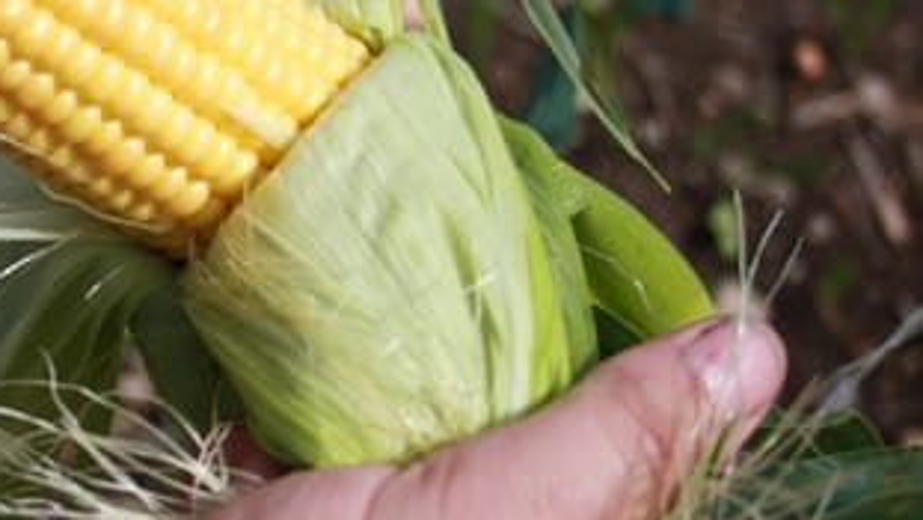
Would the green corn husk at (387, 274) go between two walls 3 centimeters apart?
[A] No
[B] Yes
A
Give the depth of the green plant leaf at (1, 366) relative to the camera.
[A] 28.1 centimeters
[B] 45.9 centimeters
B
